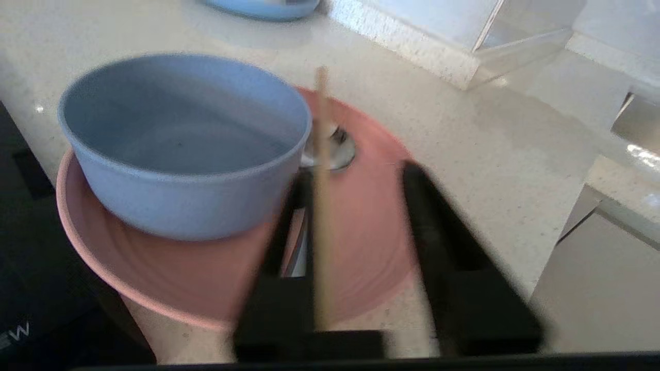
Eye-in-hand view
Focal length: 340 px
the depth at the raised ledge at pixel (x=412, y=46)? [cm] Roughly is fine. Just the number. 43
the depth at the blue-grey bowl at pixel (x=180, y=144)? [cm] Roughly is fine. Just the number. 21
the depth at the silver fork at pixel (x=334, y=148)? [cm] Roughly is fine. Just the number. 24
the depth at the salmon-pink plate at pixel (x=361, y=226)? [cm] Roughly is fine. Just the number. 20
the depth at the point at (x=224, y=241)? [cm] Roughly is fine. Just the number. 18
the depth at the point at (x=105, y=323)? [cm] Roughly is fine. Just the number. 13
